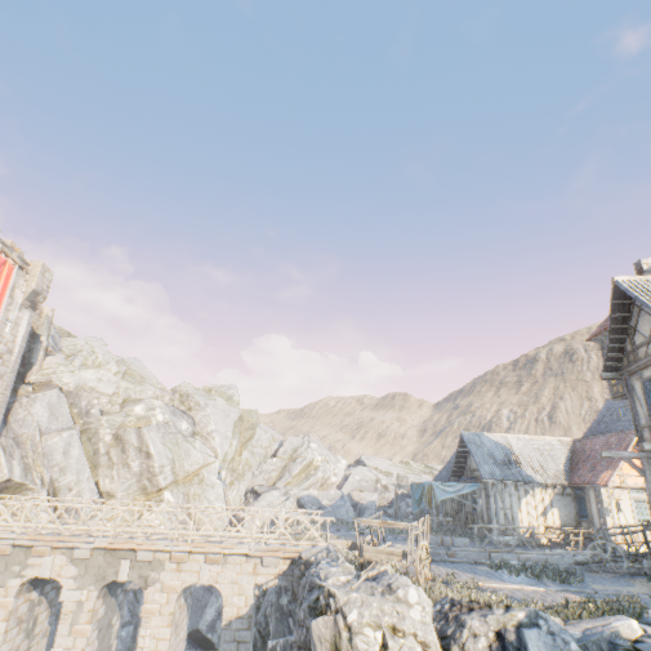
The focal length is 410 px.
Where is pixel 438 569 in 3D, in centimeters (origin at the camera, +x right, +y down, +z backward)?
(394, 858, -1449)

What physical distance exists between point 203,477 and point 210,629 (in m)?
11.3

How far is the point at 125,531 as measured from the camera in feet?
60.8

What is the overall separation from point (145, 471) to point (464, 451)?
78.6 ft

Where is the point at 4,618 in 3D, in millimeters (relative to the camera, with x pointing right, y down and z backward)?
(-11940, 10892, -14673)

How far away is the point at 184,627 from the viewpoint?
58.0 ft

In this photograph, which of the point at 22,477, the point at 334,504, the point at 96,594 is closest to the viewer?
the point at 96,594

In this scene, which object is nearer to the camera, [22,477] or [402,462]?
[22,477]

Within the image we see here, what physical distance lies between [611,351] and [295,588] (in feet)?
48.1

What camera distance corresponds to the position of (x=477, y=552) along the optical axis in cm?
1944

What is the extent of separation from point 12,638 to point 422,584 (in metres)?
15.9

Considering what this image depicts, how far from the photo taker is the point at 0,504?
15768 millimetres

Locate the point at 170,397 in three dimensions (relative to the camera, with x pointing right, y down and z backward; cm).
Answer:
(-1515, 712, -3945)

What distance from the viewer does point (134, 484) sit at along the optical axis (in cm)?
3092

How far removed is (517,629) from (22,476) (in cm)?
2803

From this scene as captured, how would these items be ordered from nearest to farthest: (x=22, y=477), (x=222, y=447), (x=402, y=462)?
(x=22, y=477)
(x=222, y=447)
(x=402, y=462)

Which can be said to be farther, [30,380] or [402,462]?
[402,462]

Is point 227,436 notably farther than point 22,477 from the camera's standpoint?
Yes

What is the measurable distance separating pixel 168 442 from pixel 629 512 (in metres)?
31.8

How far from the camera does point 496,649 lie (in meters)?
7.57

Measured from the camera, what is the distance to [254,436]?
41501mm

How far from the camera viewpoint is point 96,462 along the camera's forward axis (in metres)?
30.5

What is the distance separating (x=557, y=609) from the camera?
9289mm
